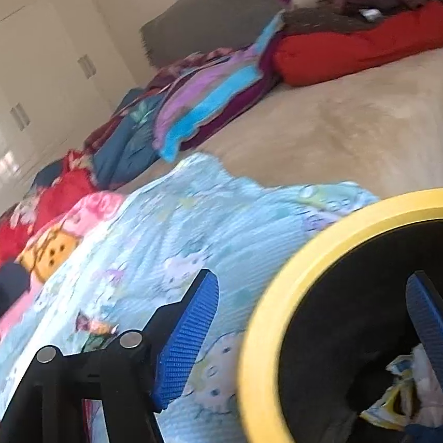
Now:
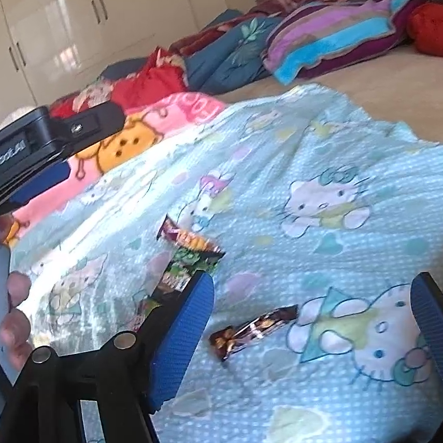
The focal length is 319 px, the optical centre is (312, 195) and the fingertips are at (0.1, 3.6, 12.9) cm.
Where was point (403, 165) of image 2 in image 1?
[237, 223]
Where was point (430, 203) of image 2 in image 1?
[257, 253]
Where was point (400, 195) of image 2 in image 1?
[234, 252]
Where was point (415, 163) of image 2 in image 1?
[246, 219]
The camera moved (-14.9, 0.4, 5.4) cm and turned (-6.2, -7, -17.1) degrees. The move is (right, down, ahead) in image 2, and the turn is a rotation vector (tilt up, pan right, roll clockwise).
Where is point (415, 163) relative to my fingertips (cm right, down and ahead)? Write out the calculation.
Same point in image 1: (246, 219)
Lens distortion: small
With the camera's turn undone = (246, 219) rotated by (6.2, 7, 17.1) degrees = (286, 170)
Disparity in x = 286 - 415 = -129 px
Pixels from centre = 286 - 312 = -26 px
Depth = (focal length * move right - pixels from centre * move ahead) / disparity = (319 * (-14.9) - (-26) * 5.4) / (-129) = (-4753.1 - (-140.4)) / (-129) = -4612.7 / (-129) = 35.8 cm
Right of the camera: about 12.0 cm
Down from the camera: about -3.7 cm
Offset = (right, down, depth) - fingertips = (12.0, -3.7, 35.8) - (0.1, 3.6, 12.9) = (11.9, -7.3, 22.9) cm
Between the fingers? no
